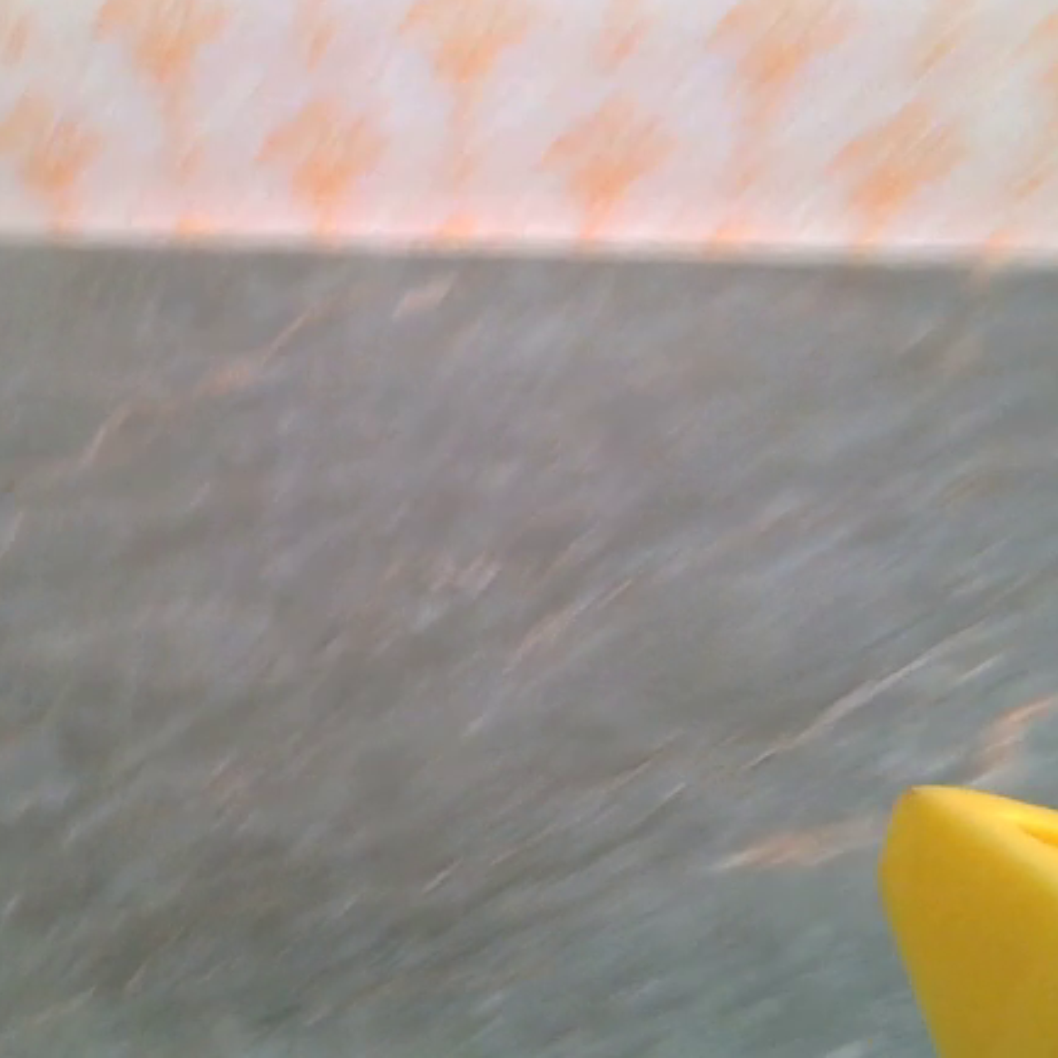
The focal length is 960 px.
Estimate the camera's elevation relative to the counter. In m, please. 0.255 m.
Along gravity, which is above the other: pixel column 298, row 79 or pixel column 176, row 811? Pixel column 298, row 79.
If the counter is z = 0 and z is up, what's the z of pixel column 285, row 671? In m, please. 0.000 m.
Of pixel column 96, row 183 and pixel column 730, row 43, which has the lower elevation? Pixel column 96, row 183.
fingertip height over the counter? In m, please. 0.165 m.
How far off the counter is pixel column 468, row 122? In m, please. 0.052 m.
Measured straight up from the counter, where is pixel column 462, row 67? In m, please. 0.079 m.
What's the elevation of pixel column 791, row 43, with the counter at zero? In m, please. 0.092 m.
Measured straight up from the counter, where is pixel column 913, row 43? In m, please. 0.093 m.
